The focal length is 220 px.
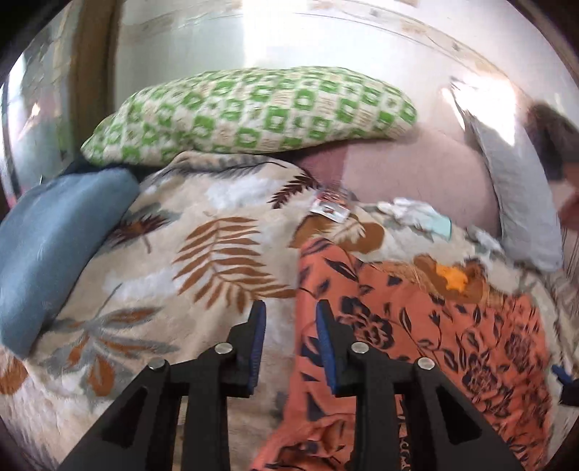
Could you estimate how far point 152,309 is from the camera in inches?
7.26

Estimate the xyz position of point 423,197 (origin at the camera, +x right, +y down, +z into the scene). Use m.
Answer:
(0.298, -0.115, 0.415)

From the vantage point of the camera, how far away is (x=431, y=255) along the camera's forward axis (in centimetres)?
32.9

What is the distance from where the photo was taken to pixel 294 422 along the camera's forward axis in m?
0.091

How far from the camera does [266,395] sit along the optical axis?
0.491ft

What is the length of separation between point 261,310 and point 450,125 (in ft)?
2.837

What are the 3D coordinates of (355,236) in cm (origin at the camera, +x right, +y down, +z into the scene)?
(10.3, -1.9, 33.2)

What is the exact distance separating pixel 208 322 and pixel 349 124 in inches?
14.39

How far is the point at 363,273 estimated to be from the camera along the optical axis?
0.227 m

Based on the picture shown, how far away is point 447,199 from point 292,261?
0.406 m

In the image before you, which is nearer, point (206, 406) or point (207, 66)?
point (206, 406)

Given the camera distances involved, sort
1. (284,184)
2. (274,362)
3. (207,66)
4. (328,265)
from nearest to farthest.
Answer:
(274,362)
(328,265)
(284,184)
(207,66)

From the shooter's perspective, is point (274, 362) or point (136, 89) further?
point (136, 89)

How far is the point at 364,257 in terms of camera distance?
29.4 cm

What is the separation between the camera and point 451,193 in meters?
0.402

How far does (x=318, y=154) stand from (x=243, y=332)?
418 millimetres

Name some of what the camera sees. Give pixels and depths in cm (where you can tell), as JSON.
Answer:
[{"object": "grey pillow", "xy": [518, 203]}, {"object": "green-checked pillow", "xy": [253, 112], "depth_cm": 31.2}, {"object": "orange garment", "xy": [416, 326], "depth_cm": 19.1}, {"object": "blue cushion", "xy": [55, 246]}, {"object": "beige leaf-print blanket", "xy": [162, 289], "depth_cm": 20.5}]

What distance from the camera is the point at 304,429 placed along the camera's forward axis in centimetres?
8.6
